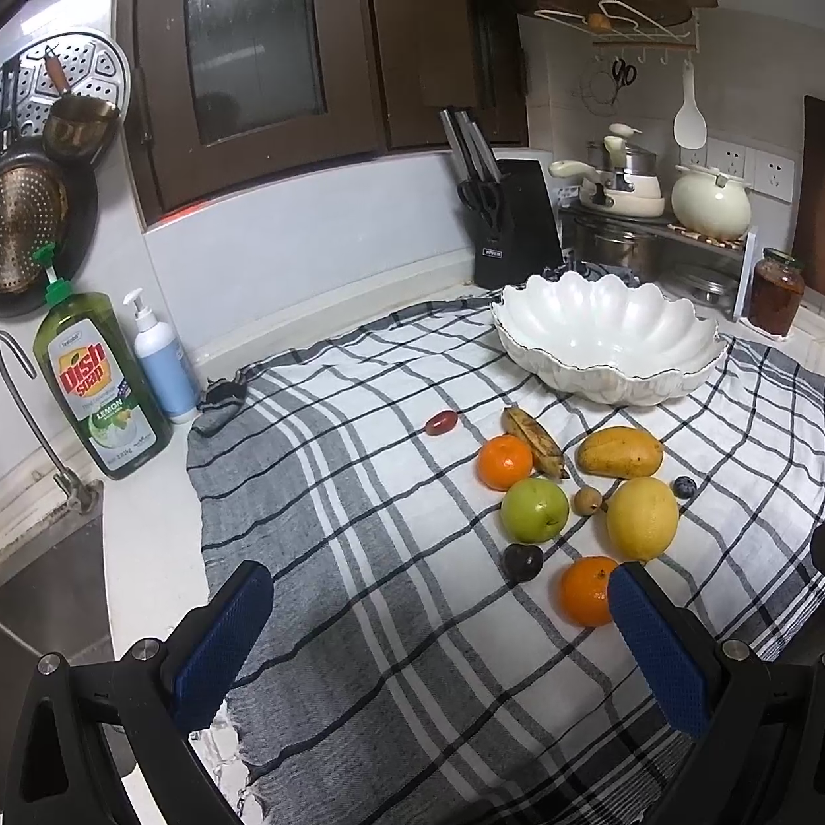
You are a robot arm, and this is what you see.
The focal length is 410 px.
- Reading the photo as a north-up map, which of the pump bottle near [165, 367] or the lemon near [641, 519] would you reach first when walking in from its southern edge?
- the lemon
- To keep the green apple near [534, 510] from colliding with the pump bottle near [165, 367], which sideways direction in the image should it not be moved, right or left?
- left
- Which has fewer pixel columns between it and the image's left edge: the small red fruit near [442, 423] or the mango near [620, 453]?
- the small red fruit
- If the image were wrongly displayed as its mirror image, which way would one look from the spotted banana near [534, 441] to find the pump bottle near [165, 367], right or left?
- right
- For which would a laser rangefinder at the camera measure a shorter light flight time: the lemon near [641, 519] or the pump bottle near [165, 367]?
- the lemon
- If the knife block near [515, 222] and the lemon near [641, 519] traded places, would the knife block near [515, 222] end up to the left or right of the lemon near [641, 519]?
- right
